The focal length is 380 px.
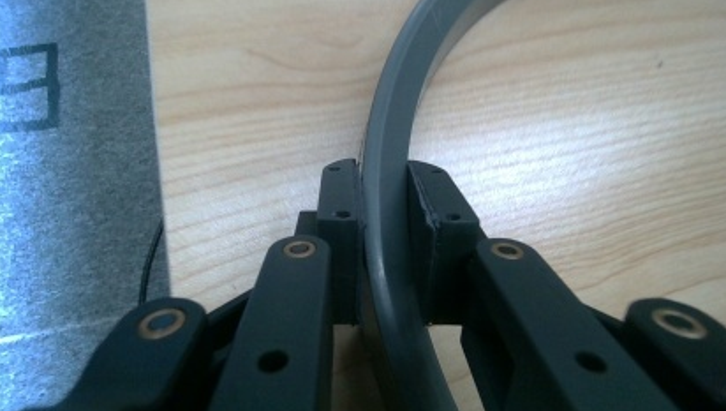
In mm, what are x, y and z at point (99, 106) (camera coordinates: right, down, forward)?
(-543, -203, 776)

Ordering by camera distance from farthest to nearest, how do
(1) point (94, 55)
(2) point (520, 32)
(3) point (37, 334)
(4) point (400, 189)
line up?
1. (1) point (94, 55)
2. (3) point (37, 334)
3. (2) point (520, 32)
4. (4) point (400, 189)

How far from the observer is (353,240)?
0.265 ft

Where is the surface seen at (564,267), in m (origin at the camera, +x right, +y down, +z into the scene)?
(0.064, 0.019, 0.121)

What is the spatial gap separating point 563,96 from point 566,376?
4.57 inches

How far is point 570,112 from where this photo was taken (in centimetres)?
13.6

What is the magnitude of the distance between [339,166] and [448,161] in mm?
44

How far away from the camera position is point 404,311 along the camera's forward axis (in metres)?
0.09

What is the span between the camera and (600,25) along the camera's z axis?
5.78 inches

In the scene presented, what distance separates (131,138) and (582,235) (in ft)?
2.79

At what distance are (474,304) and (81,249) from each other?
83.2 centimetres

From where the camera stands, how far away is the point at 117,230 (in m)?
0.72

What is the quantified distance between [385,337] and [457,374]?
0.119 feet

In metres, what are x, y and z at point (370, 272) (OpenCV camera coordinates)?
(0.002, 0.015, 0.087)

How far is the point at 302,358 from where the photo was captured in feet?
0.17

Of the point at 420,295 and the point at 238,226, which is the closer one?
the point at 420,295

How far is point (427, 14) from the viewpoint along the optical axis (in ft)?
0.38

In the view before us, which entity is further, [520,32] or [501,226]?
[520,32]

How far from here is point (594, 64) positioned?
14.2 centimetres

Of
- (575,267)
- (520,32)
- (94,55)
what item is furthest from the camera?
(94,55)

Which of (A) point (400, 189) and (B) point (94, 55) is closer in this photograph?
(A) point (400, 189)

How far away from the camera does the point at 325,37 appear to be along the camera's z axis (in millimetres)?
135

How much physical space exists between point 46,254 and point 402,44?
0.85 m
